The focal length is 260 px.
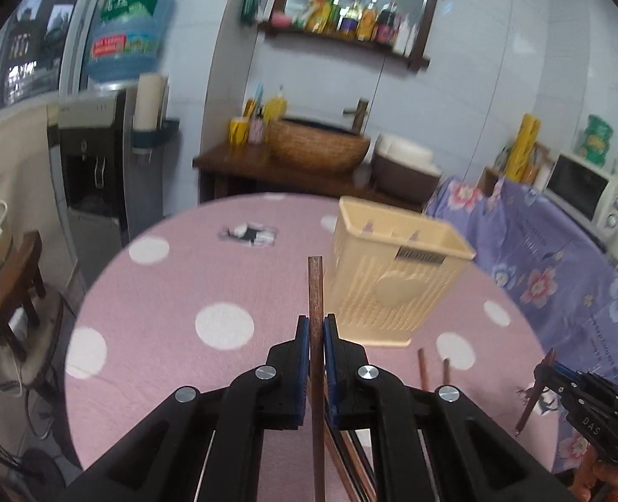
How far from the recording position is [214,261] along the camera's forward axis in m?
0.382

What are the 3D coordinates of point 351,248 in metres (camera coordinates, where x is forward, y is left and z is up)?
(0.222, -0.037, 0.002)

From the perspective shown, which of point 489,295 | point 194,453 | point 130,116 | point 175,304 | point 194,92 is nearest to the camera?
point 194,453

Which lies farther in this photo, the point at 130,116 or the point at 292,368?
the point at 130,116

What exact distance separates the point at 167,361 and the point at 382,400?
25.4cm

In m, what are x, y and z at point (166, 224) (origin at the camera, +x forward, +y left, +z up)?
(0.432, 0.265, 0.051)

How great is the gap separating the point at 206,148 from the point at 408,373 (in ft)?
3.107

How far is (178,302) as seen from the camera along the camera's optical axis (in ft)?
0.984

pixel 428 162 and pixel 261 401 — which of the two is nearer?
pixel 261 401

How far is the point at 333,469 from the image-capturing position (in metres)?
0.173

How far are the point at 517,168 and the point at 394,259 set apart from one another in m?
1.205

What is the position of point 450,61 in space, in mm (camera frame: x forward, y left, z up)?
(862, -672, 921)

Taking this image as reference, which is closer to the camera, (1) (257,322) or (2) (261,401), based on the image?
(2) (261,401)

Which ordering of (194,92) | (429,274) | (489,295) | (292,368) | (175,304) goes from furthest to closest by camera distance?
(194,92)
(489,295)
(175,304)
(429,274)
(292,368)

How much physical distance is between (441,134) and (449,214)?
570mm

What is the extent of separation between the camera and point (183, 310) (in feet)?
0.960

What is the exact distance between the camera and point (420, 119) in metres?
1.059

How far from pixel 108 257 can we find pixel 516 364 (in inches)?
46.66

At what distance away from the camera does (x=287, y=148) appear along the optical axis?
2.657 ft

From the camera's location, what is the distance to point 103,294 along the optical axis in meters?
0.270

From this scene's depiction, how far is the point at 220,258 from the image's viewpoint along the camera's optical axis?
15.43 inches

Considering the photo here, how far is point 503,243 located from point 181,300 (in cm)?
114.0

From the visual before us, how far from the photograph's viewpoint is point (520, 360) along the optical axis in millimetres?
312
